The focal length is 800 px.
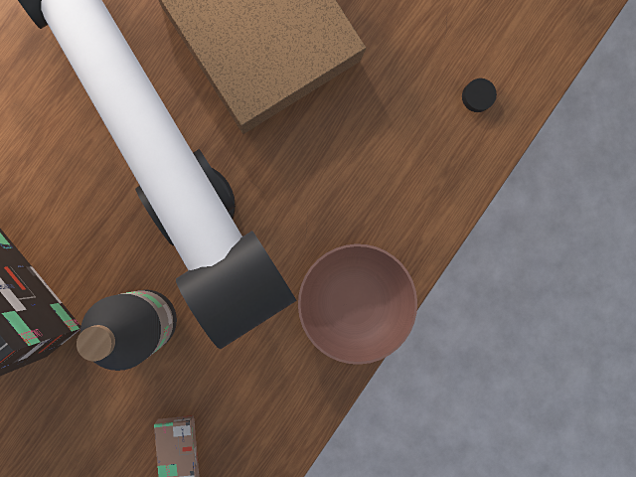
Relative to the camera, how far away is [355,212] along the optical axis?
40.08 inches

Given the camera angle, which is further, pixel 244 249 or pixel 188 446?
pixel 188 446

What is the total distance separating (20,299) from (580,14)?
77.3 centimetres

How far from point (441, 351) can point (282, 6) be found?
1075mm

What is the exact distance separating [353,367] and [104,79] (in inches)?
18.64

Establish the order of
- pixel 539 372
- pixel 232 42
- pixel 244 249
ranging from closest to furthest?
pixel 244 249 < pixel 232 42 < pixel 539 372

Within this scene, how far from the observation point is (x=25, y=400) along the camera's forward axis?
98.4 centimetres

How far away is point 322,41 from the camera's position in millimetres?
957

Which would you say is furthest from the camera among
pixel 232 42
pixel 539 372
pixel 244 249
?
pixel 539 372

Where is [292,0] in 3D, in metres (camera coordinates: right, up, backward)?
(-0.030, 0.284, -0.957)

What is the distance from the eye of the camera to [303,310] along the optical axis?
38.31 inches

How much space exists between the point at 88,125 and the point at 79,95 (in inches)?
1.53

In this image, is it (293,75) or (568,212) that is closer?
(293,75)

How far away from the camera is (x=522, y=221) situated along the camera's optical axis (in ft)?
6.081

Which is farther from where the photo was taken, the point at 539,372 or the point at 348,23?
the point at 539,372

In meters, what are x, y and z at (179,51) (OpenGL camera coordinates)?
(-0.174, 0.236, -1.011)

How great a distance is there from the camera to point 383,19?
102.9 centimetres

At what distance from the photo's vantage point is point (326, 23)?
95.8 cm

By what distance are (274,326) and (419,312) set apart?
875 mm

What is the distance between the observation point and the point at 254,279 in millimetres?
691

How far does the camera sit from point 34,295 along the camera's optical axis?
90.5cm

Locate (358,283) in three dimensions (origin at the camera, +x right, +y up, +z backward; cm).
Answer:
(5.1, -5.7, -101.1)

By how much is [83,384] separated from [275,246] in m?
0.290
